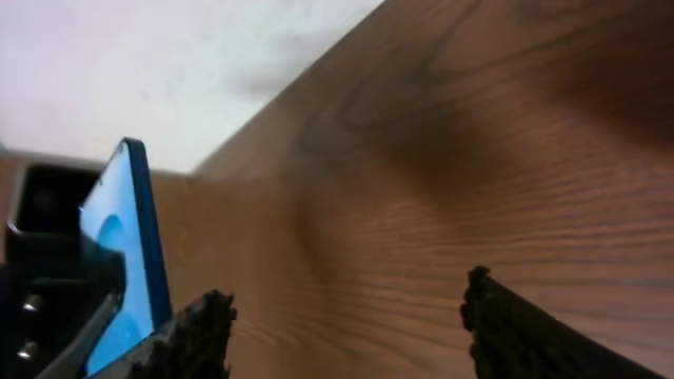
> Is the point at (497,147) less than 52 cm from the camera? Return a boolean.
true
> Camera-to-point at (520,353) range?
approx. 7.2 cm
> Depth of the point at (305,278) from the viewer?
approx. 40.0 cm
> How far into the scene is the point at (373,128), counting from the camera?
approx. 34.0 cm
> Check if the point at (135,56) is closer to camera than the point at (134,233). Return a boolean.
false
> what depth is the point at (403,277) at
approx. 28.8 cm
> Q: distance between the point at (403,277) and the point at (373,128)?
approx. 14.5 cm
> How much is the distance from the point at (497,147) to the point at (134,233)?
approx. 22.5 cm
